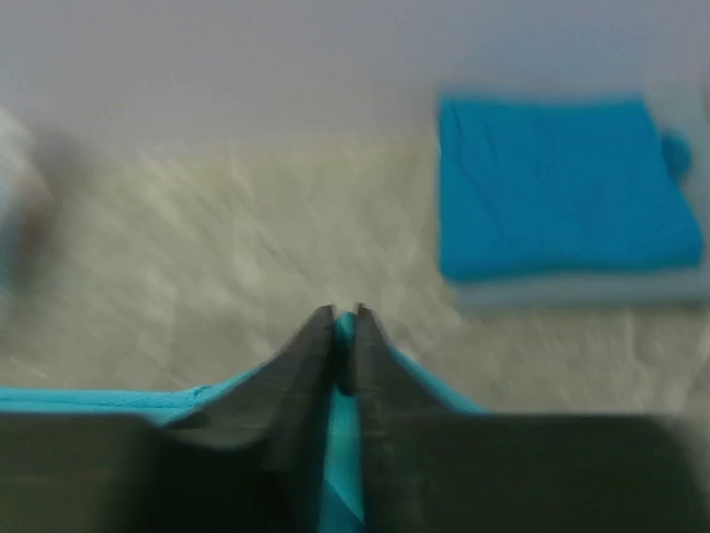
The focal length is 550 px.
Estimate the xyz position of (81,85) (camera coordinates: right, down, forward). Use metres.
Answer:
(-0.297, -0.197, 0.590)

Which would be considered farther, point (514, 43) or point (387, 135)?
point (387, 135)

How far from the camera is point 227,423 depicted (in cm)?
7.4

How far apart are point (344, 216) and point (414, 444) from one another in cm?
60.1

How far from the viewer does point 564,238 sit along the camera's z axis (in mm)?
491

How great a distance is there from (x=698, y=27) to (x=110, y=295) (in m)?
0.669

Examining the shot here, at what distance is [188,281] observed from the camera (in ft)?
2.059

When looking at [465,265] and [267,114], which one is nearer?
[465,265]

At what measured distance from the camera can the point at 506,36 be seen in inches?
20.10

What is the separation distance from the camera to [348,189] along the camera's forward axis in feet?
2.119

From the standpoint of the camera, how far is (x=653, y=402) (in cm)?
47.7

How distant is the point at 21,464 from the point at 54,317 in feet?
2.269

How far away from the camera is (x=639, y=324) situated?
1.673ft

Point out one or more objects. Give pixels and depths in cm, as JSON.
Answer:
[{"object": "folded teal t-shirt", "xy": [561, 184], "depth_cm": 52.2}]

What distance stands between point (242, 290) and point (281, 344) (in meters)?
0.083

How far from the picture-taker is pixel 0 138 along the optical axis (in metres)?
0.659

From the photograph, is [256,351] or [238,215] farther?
[238,215]

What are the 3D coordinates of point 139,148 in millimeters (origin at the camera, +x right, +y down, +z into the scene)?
(-270, -149, 686)
